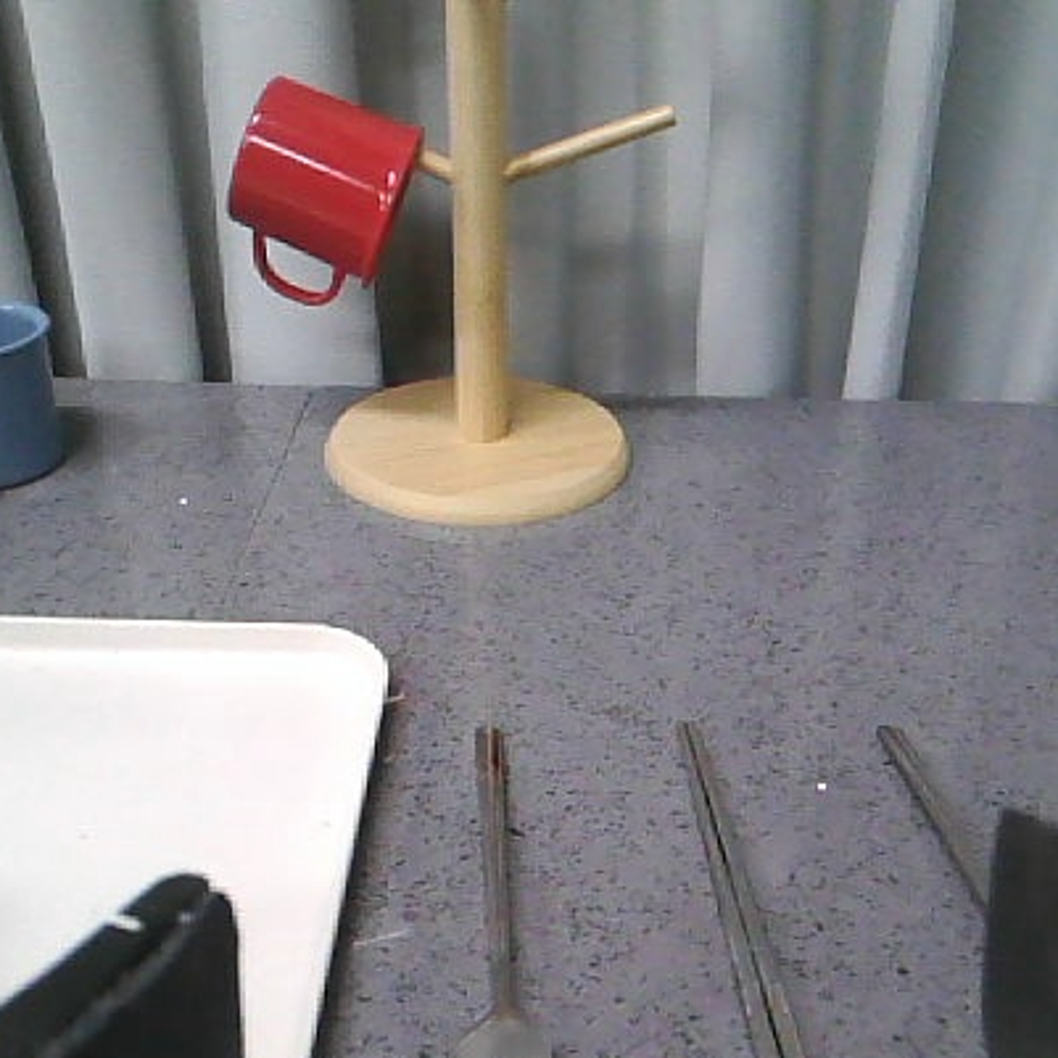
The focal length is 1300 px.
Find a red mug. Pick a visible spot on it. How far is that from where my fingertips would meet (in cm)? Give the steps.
Where the fingertips would meet: at (629, 959), depth ≈ 11.7 cm
Red mug: at (320, 180), depth ≈ 55.5 cm
Forward = object depth - fingertip depth = 55.5 - 11.7 = 43.8 cm
Right of the fingertips ≈ -12.0 cm
Down from the fingertips ≈ -21.1 cm
Distance = √(forward² + right² + down²) = √(43.8² + (-12.0)² + (-21.1)²) = 50.1 cm
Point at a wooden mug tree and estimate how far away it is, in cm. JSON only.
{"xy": [476, 238], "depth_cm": 58.1}
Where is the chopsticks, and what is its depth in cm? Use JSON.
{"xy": [750, 964], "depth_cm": 37.5}
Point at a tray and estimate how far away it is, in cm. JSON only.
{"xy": [27, 766], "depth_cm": 43.4}
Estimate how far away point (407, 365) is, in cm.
73.9
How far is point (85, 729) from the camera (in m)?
0.451
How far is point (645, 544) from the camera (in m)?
0.580
